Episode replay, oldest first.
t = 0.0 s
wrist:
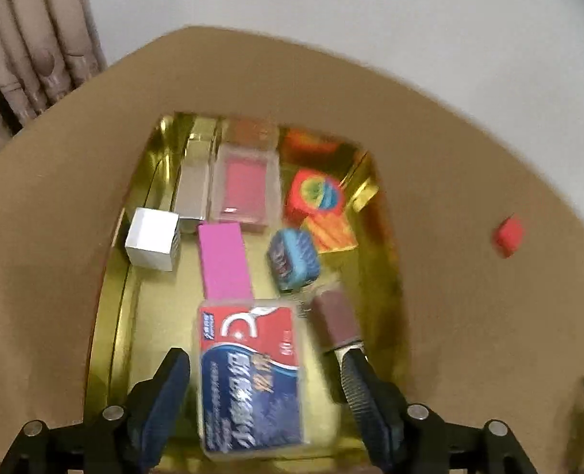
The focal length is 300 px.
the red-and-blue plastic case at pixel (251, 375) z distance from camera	13.4 cm.
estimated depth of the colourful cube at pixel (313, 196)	21.8 cm.
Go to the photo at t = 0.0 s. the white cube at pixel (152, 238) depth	15.9 cm.
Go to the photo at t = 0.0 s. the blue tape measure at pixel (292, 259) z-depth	18.0 cm.
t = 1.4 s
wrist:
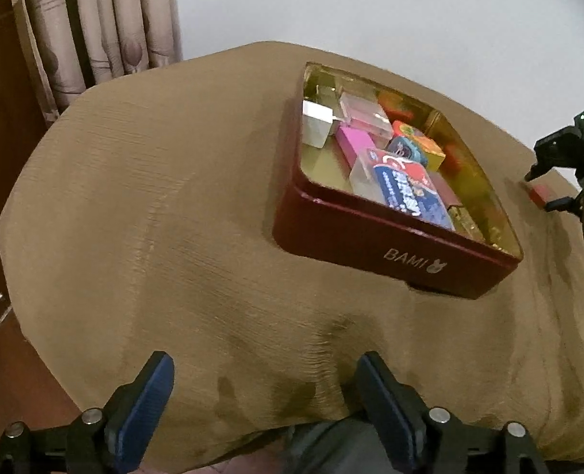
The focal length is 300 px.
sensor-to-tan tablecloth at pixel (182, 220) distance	18.8 cm.
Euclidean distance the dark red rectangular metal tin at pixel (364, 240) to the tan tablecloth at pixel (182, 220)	11.6 cm.
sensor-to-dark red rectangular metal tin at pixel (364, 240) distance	15.8 cm.
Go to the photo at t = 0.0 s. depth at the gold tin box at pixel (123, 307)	15.9 cm.
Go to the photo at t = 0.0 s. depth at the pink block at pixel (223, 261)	17.9 cm.
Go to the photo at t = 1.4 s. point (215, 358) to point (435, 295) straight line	15.3 cm.
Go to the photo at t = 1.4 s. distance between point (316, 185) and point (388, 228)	4.4 cm.
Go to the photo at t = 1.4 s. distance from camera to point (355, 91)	31.2 cm.
